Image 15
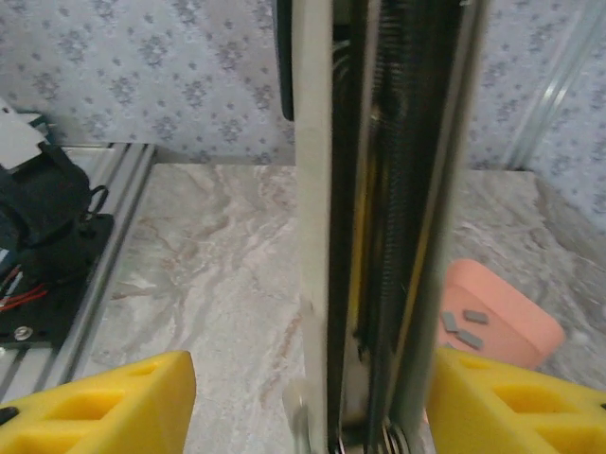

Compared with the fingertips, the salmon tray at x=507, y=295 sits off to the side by 233mm to the right.
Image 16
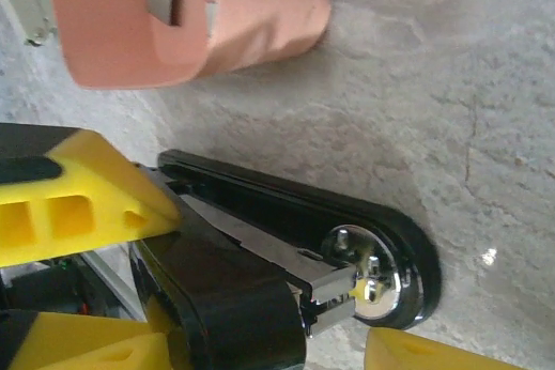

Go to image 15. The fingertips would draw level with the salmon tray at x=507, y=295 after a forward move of 276mm.
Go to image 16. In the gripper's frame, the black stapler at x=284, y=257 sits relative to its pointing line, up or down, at 5mm up.
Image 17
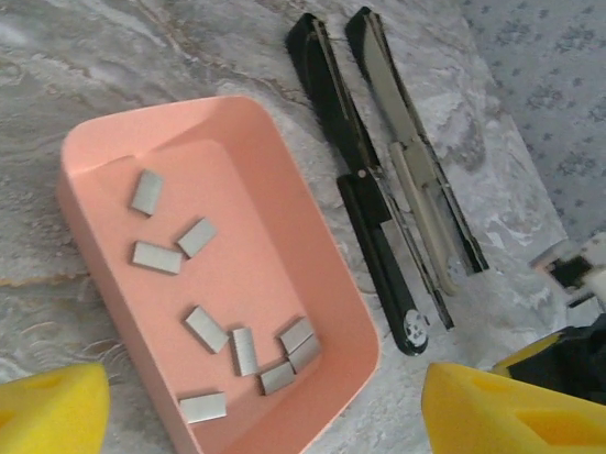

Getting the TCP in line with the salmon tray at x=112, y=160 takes 84mm to the left and 2mm up.
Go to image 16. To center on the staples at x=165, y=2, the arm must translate left.
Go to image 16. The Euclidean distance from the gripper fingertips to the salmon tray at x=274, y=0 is 82mm.
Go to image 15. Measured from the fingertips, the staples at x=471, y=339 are 370mm away.
